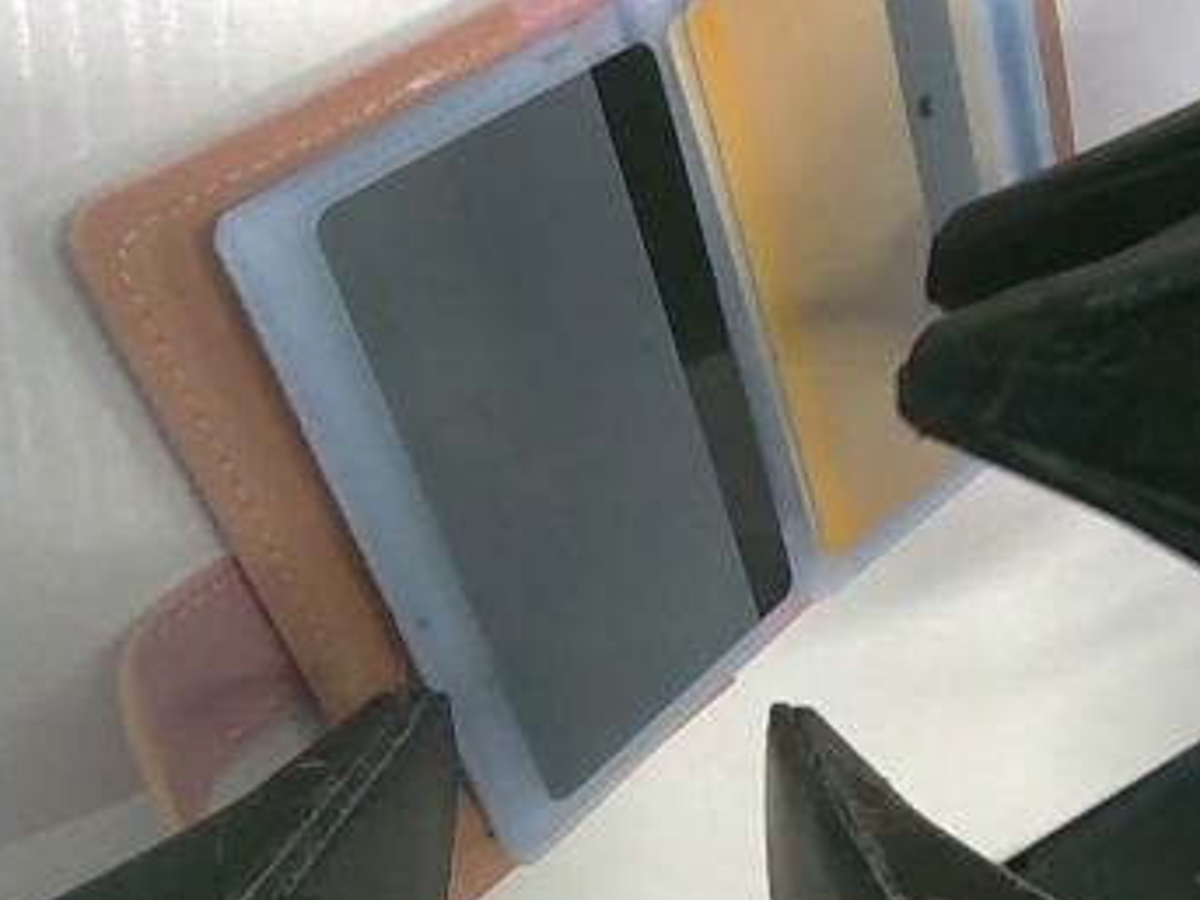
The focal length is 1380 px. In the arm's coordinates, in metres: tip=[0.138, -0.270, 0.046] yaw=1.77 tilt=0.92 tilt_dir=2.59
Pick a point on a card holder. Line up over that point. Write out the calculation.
Card holder: at (558, 425)
Going straight down, the gripper lands at: (444, 647)
Error right in the picture ≈ 0.017 m
Error up in the picture ≈ 0.027 m
Picture right, in the arm's axes = (cos(yaw), sin(yaw)) = (cos(1.77), sin(1.77)) = (-0.198, 0.980)
Picture up, in the arm's axes = (-sin(yaw), cos(yaw)) = (-0.980, -0.198)
Move = error right · picture right + error up · picture up = 0.017 · (-0.198, 0.980) + 0.027 · (-0.980, -0.198) = (-0.030, 0.011) m
Target = tip + move = (0.138, -0.270) + (-0.030, 0.011) = (0.108, -0.259) m
Distance to move = √((-0.030)² + 0.011²) = 0.032 m
Lined up before moving (within 0.02 m)? 0.032 ≥ 0.02, so no
